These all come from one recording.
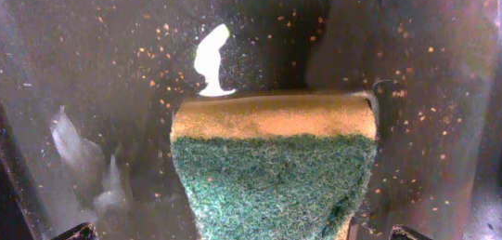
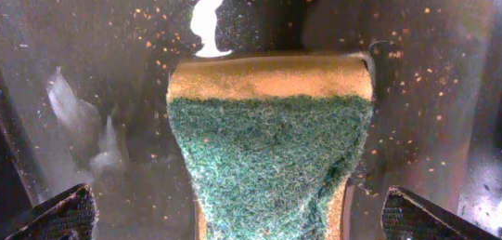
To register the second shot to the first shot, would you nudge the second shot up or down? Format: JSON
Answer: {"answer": "down"}
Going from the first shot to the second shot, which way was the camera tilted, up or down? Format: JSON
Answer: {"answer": "down"}
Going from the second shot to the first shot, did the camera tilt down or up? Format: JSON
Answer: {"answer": "up"}
